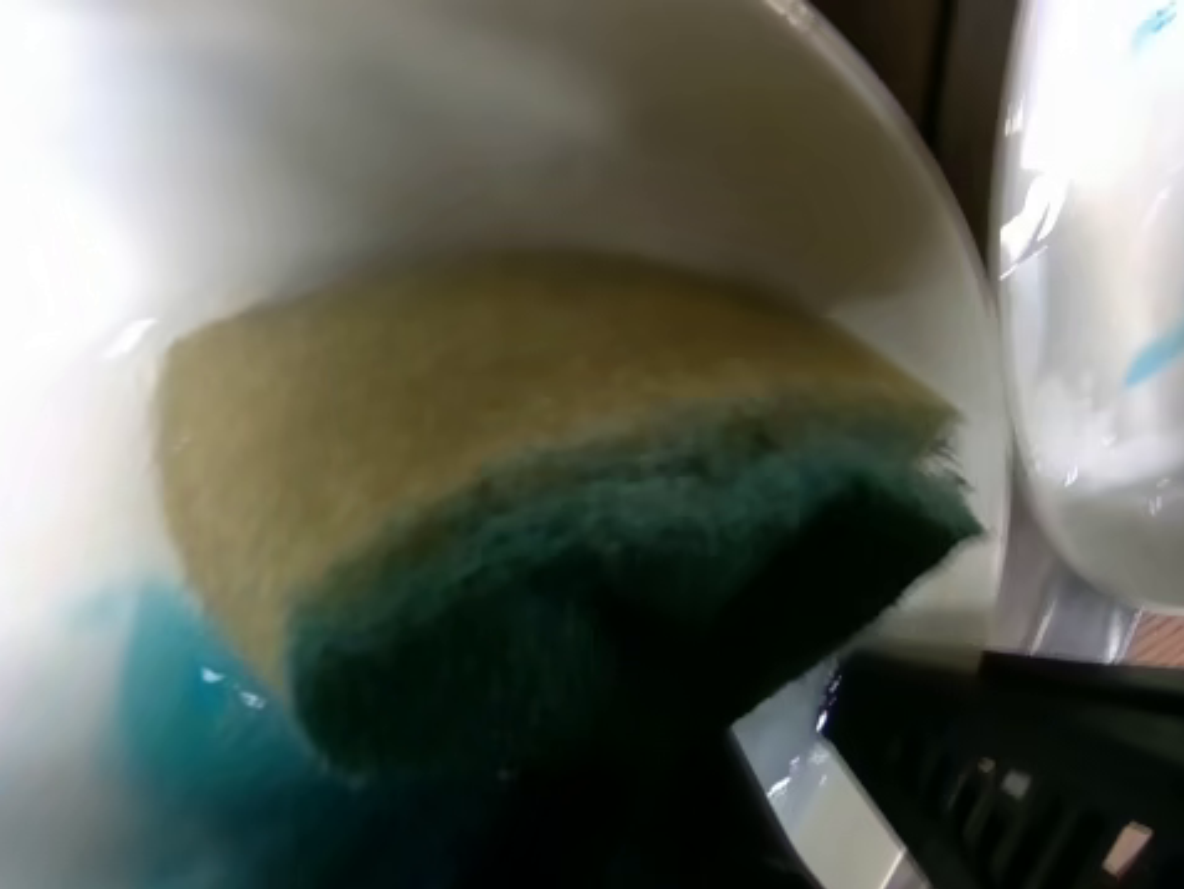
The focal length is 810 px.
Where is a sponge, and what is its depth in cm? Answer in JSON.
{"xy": [559, 487], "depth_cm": 7.7}
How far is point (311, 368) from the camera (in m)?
0.074
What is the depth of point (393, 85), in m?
0.070
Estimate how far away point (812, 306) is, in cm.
10.1
